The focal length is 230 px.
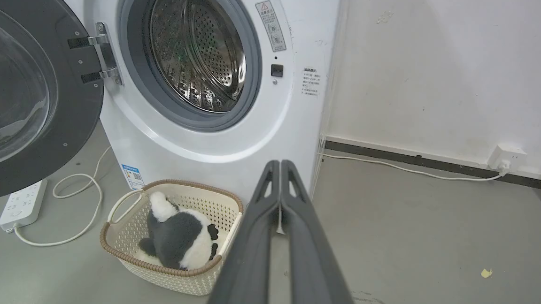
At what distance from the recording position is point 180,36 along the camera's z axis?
0.663 meters

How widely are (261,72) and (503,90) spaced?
855 mm

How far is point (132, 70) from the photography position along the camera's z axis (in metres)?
0.541

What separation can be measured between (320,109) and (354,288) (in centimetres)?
45.7

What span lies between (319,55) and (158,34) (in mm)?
440

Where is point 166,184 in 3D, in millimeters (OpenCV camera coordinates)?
(-291, 90, 651)

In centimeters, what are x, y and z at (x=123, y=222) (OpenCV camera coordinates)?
(-36.5, 17.5, 57.2)

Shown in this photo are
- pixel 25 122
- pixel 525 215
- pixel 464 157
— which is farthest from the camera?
pixel 464 157

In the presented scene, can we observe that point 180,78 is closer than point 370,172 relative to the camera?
Yes

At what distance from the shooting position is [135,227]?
61.3cm

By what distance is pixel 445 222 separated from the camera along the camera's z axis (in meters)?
0.727

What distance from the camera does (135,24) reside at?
50.4cm

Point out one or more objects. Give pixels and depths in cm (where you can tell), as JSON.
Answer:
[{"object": "white washing machine", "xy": [220, 141], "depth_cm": 56.5}, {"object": "cream basket", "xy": [117, 212]}]

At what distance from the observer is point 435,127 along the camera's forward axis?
2.846 ft

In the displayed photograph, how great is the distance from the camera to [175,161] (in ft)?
2.075

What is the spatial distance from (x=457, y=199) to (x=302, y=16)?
0.872 metres

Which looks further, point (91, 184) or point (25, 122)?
point (91, 184)

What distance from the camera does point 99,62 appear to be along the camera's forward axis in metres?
0.520
